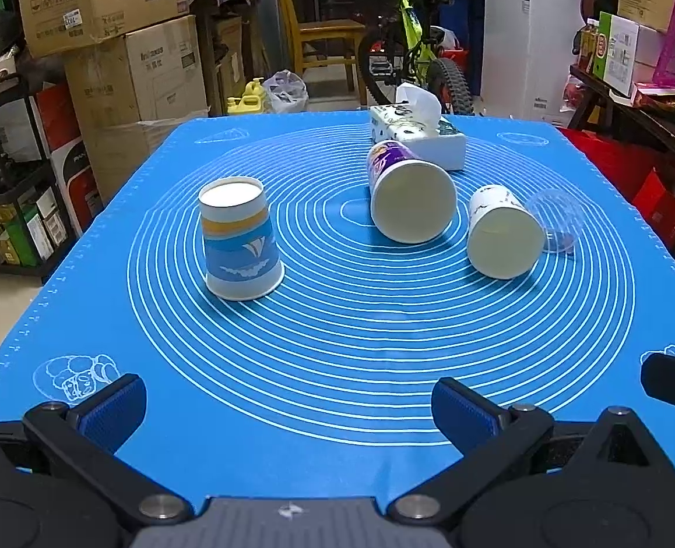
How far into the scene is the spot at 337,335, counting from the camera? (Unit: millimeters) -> 323 mm
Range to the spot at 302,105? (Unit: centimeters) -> 190.4 cm
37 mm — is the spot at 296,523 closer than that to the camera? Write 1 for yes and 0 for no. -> 0
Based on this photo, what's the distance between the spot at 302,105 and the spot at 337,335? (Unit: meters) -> 1.789 m
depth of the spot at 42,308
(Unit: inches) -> 13.5 in
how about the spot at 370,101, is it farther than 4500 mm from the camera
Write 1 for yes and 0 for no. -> 0
